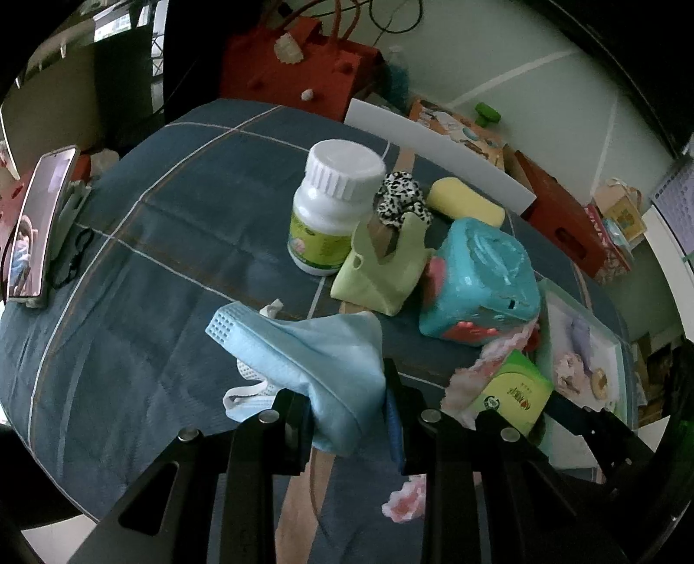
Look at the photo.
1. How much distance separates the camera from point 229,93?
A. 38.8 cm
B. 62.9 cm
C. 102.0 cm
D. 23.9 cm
A
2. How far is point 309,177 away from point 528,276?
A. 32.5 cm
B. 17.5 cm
B
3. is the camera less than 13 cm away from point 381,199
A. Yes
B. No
B
